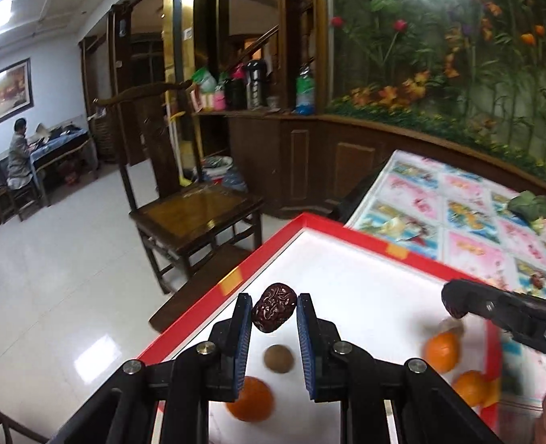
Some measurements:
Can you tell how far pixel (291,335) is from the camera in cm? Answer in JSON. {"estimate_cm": 19.5}
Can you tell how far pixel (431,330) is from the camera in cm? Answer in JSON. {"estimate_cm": 18.6}
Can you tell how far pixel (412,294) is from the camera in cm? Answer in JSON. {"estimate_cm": 22.8}
